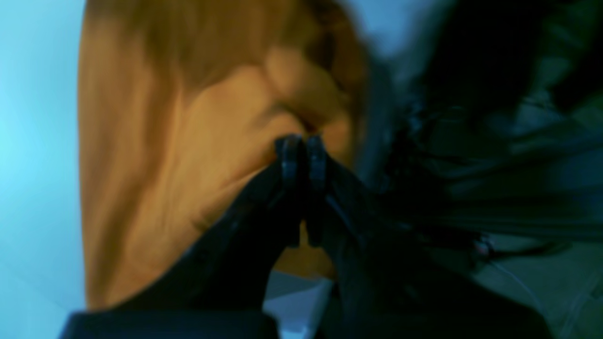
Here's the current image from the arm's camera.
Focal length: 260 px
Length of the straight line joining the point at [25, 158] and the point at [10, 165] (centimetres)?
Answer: 1.5 cm
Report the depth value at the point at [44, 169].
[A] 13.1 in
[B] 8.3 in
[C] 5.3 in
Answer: [B]
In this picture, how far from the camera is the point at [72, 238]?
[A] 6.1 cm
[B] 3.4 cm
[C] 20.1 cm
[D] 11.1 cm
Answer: [C]
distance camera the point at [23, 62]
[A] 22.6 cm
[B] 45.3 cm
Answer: [A]
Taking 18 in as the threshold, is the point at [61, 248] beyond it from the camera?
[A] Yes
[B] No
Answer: [B]
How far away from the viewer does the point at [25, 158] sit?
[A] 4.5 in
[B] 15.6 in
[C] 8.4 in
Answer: [C]
